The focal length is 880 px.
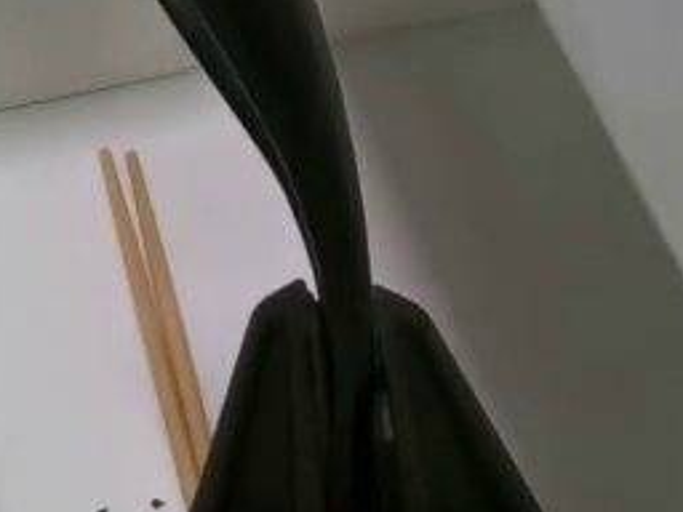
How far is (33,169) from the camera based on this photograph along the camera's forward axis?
0.985 feet

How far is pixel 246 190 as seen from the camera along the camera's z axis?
31.6 centimetres

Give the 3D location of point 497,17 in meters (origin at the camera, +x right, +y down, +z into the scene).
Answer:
(0.062, -0.096, 0.368)

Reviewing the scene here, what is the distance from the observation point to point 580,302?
0.329 meters

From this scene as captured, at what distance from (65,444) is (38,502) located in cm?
2.0

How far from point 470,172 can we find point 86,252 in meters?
0.148

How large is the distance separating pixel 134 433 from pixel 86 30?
0.132m

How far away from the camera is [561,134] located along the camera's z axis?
355 millimetres

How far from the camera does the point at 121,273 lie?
0.292 metres

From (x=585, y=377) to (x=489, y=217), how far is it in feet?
0.227

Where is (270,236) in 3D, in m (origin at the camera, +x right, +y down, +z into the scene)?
(-0.027, -0.007, 0.311)

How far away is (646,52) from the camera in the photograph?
137mm

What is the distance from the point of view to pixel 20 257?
289mm

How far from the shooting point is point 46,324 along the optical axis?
11.10 inches

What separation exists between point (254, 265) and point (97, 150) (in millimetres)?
70

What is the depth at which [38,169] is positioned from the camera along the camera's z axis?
30.1cm

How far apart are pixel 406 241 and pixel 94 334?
0.387 feet

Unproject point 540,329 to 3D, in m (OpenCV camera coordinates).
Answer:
(0.071, 0.027, 0.321)
